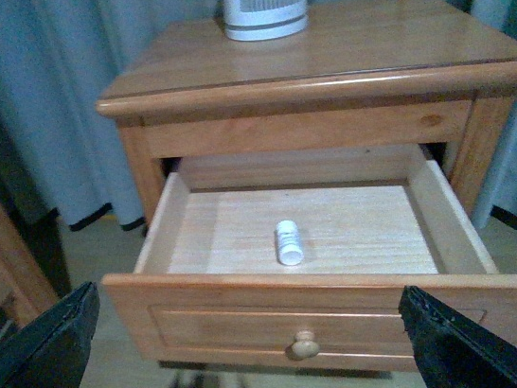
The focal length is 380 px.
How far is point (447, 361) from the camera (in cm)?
8.3
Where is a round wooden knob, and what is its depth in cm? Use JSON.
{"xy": [305, 348], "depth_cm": 35.0}
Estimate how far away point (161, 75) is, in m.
0.486
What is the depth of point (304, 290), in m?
0.320
